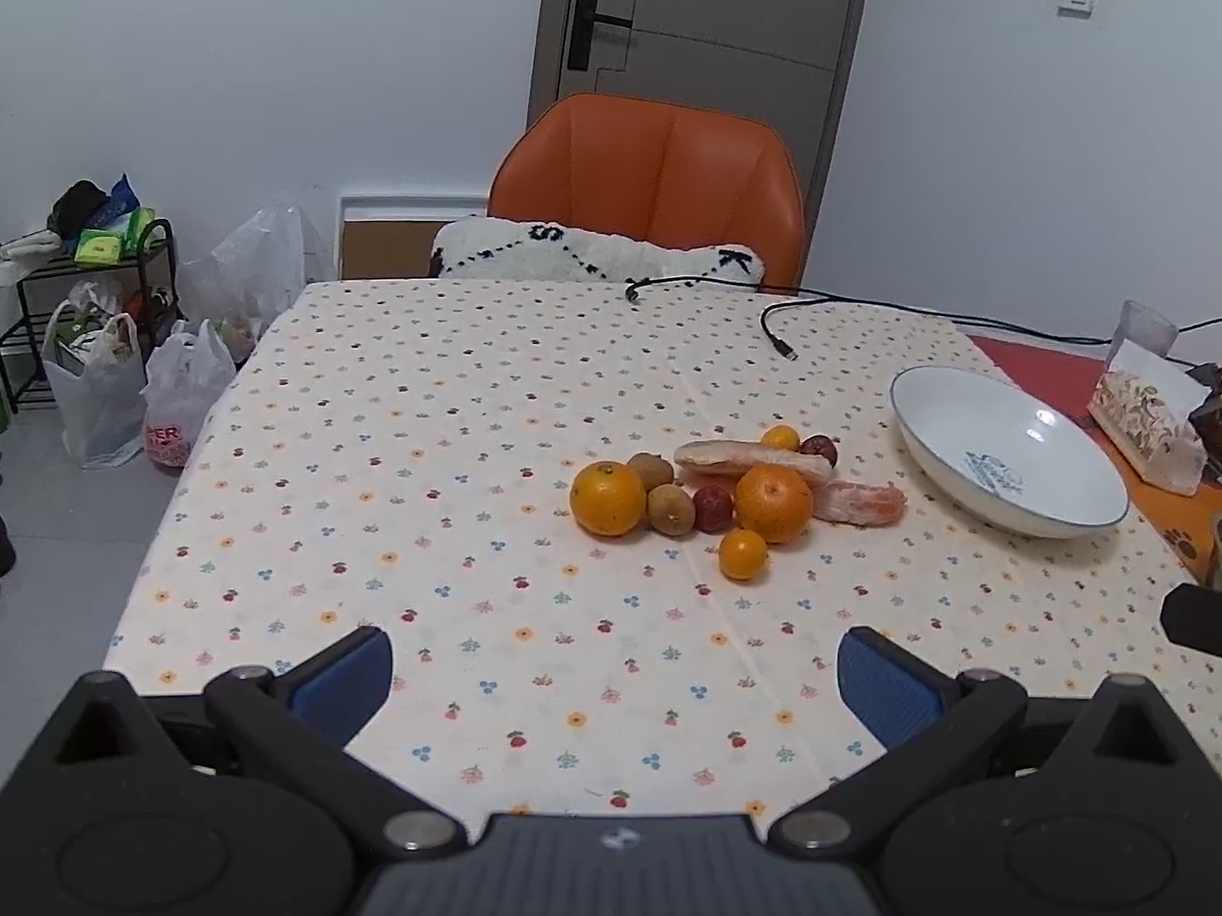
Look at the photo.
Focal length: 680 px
From the camera's viewpoint, the closer of the white bowl and the small orange at (607, 494) is the small orange.
Measured across, the small orange at (607, 494) comes to 3.9 centimeters.
